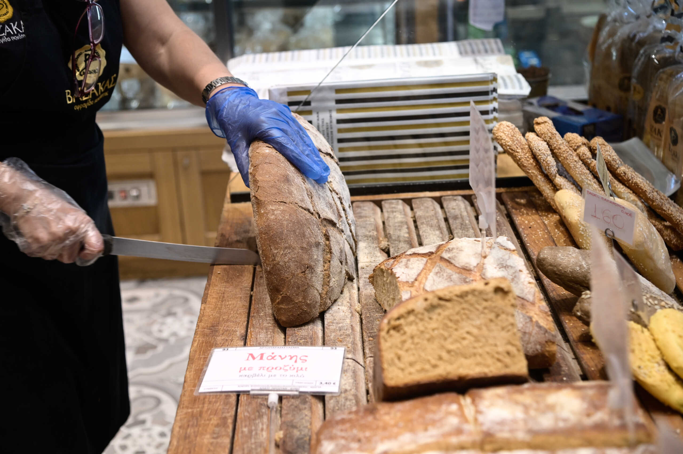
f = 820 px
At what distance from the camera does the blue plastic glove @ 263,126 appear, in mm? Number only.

1039

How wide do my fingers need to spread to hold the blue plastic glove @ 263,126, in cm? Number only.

10.9

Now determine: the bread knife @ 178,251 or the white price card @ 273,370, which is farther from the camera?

bread knife

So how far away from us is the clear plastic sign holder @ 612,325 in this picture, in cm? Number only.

72.1

